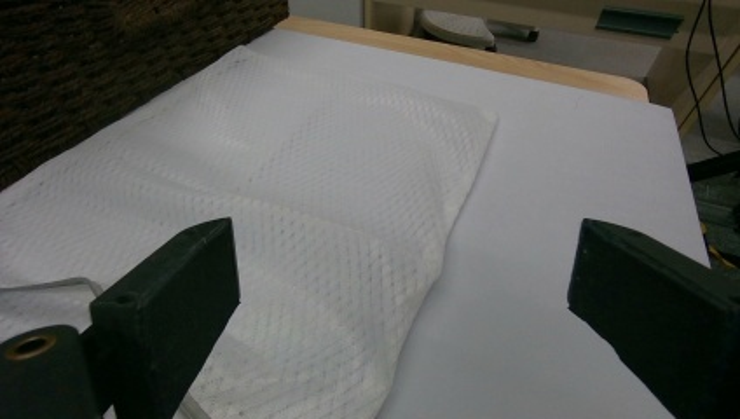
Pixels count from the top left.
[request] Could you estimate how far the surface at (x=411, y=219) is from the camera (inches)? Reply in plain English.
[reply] The estimated depth of the surface at (x=411, y=219) from the camera is 9.5 in.
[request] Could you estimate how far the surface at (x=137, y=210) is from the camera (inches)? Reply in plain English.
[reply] The estimated depth of the surface at (x=137, y=210) from the camera is 9.7 in.
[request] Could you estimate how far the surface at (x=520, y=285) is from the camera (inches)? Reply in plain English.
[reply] The estimated depth of the surface at (x=520, y=285) from the camera is 8.3 in.
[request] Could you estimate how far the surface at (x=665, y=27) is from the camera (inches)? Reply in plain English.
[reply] The estimated depth of the surface at (x=665, y=27) from the camera is 42.6 in.
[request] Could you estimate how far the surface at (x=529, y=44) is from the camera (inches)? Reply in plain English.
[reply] The estimated depth of the surface at (x=529, y=44) from the camera is 70.8 in.
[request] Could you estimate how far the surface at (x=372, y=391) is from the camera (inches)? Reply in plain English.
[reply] The estimated depth of the surface at (x=372, y=391) from the camera is 6.7 in.
